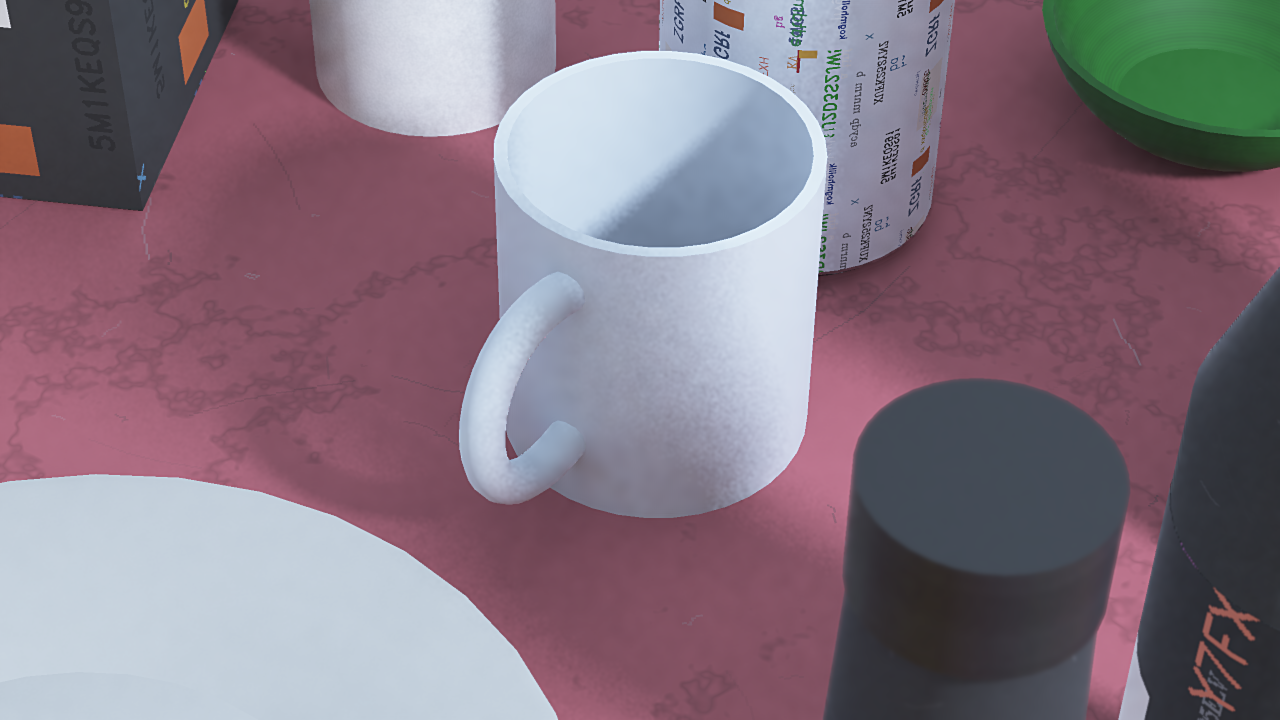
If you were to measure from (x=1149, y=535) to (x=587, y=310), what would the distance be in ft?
0.48

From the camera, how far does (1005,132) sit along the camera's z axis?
0.69 meters

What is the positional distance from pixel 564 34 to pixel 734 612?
8.96 inches

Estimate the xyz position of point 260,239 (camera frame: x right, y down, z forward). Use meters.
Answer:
(-0.100, -0.032, 0.656)

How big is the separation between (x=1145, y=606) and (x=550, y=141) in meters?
0.20

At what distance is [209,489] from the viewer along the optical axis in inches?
22.20

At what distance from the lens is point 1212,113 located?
69.4cm

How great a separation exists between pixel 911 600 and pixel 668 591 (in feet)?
0.99

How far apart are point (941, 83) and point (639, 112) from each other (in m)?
0.09

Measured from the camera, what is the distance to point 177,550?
0.56 m

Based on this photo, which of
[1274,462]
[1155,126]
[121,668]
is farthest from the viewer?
[1155,126]

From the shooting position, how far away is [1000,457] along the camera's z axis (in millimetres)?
272

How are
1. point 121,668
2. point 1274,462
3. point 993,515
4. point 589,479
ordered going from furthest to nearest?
point 589,479 → point 121,668 → point 1274,462 → point 993,515

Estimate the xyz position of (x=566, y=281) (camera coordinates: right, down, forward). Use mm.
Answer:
(-16, -17, 538)

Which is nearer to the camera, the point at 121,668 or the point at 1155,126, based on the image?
the point at 121,668

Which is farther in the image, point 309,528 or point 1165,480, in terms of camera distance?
point 1165,480

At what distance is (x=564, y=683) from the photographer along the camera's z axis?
546mm

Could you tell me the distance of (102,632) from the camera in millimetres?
546

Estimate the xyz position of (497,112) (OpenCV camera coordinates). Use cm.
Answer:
(-4.0, -6.9, 69.0)

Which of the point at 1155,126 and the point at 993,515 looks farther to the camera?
the point at 1155,126

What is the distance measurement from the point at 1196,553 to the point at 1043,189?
0.888 ft

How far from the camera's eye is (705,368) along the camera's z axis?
55.2 cm

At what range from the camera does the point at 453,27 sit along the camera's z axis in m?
0.67
